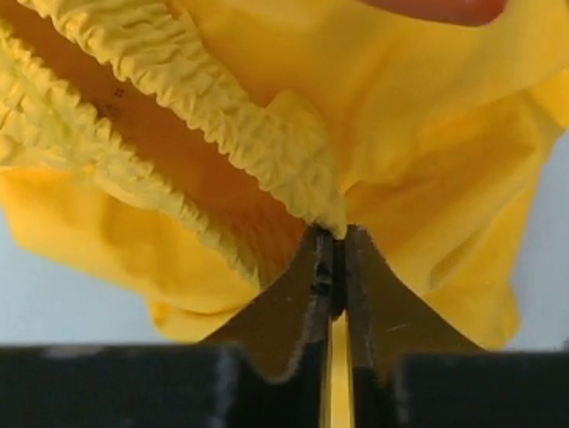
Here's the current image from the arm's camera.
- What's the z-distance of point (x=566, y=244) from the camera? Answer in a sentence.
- It's 0.255 m away.
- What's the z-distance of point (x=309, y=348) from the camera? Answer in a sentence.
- It's 0.079 m away.
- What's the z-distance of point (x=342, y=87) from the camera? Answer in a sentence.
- It's 0.194 m away.
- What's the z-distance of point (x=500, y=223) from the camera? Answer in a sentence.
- It's 0.226 m away.
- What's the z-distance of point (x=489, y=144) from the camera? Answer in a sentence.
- It's 0.205 m away.
